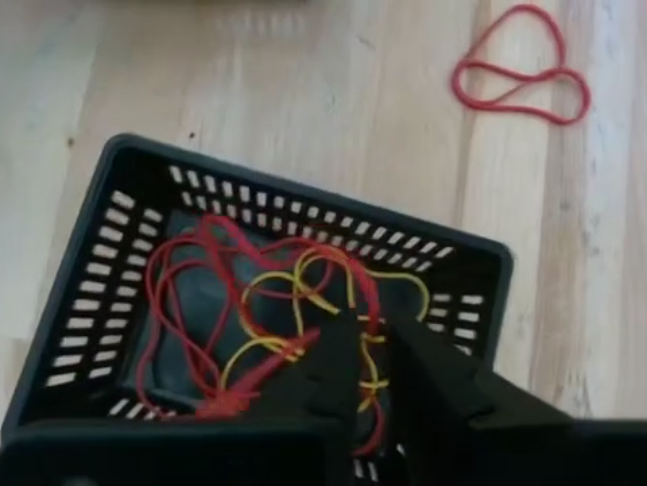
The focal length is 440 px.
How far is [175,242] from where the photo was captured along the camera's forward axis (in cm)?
20.8

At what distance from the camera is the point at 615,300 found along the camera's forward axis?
232 millimetres

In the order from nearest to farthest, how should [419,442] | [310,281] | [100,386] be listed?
[419,442] → [100,386] → [310,281]

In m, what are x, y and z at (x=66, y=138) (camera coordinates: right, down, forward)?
(-0.128, -0.052, 0.217)

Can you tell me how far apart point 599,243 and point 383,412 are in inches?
5.88

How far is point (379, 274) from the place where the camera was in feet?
0.711

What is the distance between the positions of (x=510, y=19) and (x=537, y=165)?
0.087 meters

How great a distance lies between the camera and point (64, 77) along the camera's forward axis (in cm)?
22.1

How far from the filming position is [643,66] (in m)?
0.253

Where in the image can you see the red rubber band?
(375, 429)

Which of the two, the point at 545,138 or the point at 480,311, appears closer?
the point at 480,311

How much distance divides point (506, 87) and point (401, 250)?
125 millimetres

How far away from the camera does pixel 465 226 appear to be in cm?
23.0

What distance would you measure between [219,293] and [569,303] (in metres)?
0.183

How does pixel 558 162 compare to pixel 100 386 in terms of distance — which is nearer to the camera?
pixel 100 386

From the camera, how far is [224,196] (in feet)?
0.611

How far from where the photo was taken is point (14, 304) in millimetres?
205

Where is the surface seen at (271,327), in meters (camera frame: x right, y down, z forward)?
(-0.025, 0.041, 0.212)
